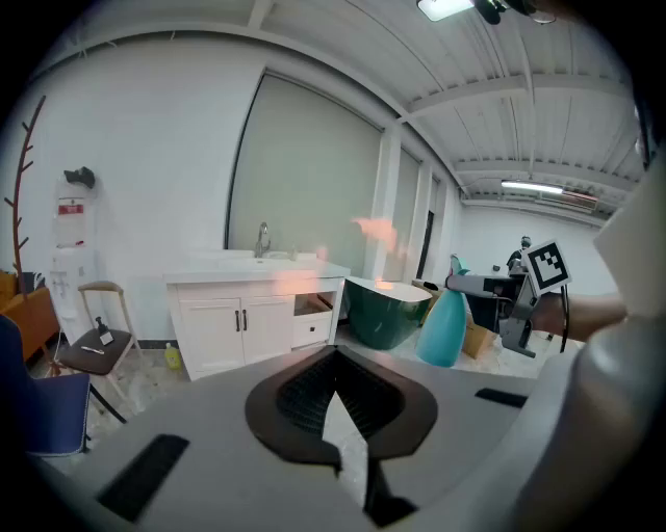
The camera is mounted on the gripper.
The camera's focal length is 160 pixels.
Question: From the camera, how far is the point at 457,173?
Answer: The depth is 2.45 metres.

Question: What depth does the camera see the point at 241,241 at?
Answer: Approximately 1.20 metres.

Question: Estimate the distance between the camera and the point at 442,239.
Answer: 2.92 metres from the camera.

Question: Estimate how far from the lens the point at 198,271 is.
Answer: Around 0.56 metres.

